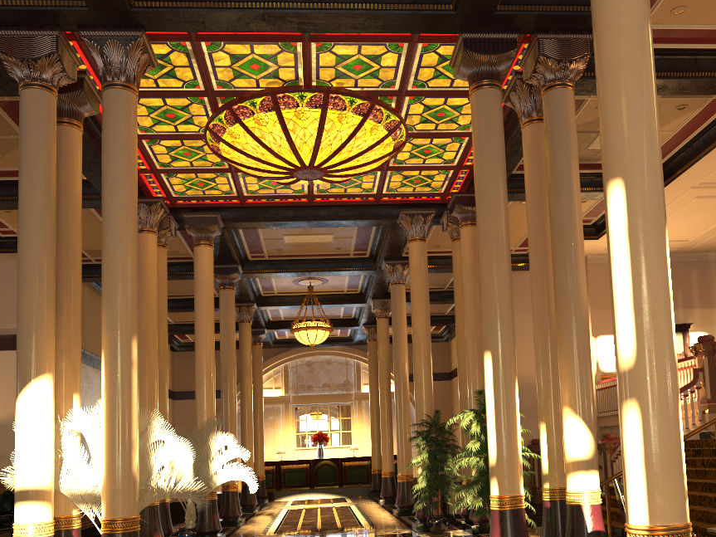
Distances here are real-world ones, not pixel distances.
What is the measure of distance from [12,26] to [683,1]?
7.09 metres

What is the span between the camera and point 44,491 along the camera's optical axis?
22.8ft

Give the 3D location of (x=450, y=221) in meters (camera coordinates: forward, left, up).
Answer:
(13.65, -1.71, 0.86)

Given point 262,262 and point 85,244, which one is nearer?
point 85,244

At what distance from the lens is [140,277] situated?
12.4m

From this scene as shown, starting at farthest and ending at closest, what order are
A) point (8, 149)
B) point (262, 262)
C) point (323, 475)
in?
point (323, 475)
point (262, 262)
point (8, 149)

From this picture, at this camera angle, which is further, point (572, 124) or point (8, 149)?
point (8, 149)

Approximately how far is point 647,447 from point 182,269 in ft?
48.7

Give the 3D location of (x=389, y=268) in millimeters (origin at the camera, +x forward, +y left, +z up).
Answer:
(16984, -741, -16)

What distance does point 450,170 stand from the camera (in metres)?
12.7

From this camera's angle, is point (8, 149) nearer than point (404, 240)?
Yes

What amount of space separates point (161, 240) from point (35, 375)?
21.1ft

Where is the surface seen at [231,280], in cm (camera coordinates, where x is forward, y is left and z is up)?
(1680, 289, -31)

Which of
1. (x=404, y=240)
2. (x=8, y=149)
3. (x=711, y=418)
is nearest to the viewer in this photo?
(x=8, y=149)

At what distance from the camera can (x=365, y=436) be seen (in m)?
28.5

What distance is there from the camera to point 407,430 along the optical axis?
634 inches

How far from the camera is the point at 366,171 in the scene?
11.6 metres

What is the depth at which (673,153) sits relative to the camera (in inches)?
486

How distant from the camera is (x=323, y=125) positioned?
10.1 metres

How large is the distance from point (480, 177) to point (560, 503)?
3.80 m

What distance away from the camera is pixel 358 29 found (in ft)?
26.7

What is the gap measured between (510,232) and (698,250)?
238 inches

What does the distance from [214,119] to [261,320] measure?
13665 mm
